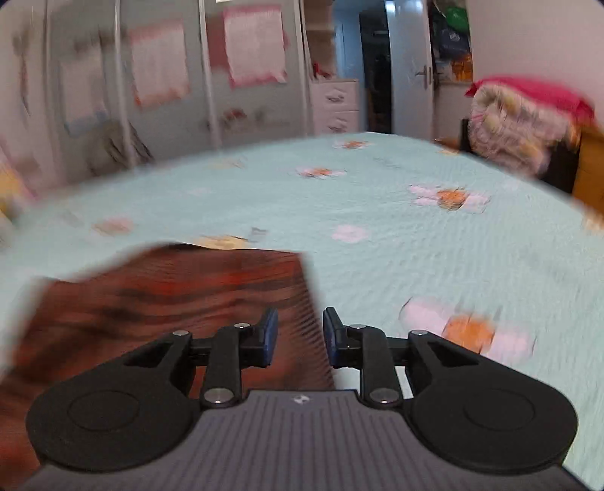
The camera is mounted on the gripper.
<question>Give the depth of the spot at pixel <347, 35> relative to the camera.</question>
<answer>3332 mm</answer>
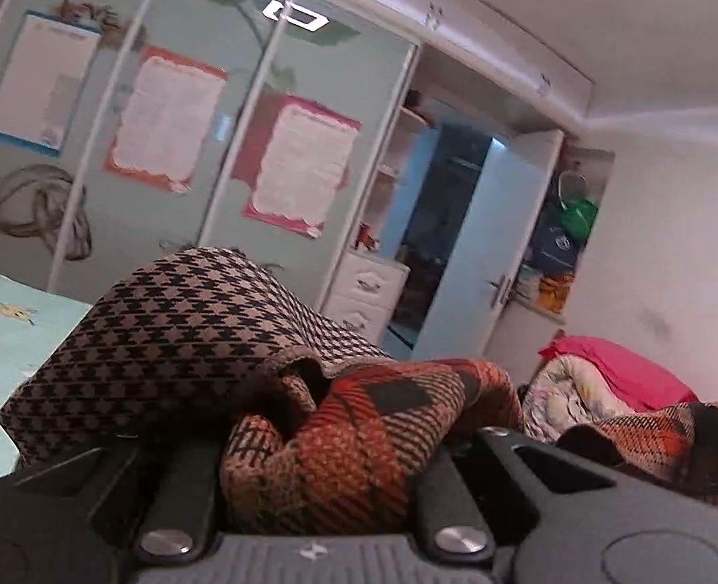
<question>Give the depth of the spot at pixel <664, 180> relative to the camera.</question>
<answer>2307 mm</answer>
